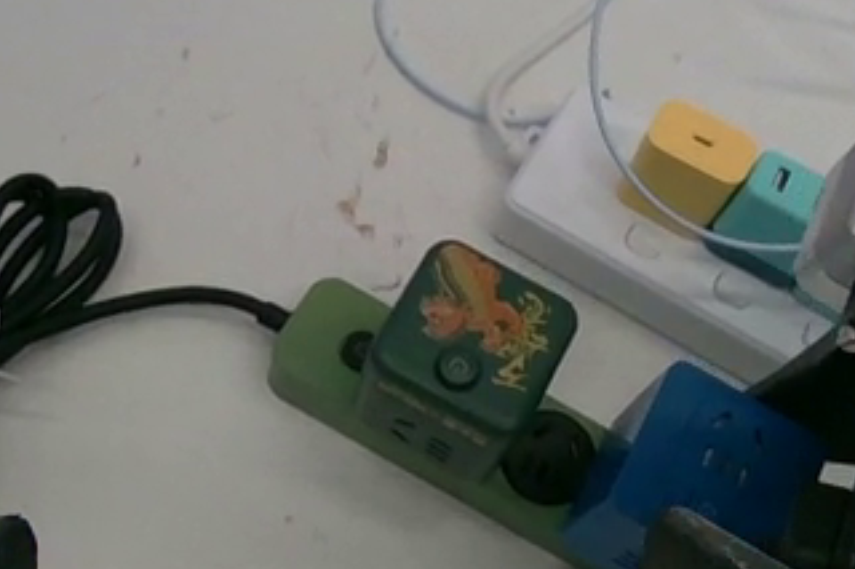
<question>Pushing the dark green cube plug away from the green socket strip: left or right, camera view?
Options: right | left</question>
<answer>right</answer>
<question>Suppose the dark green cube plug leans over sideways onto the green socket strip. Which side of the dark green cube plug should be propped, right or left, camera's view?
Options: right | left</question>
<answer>left</answer>
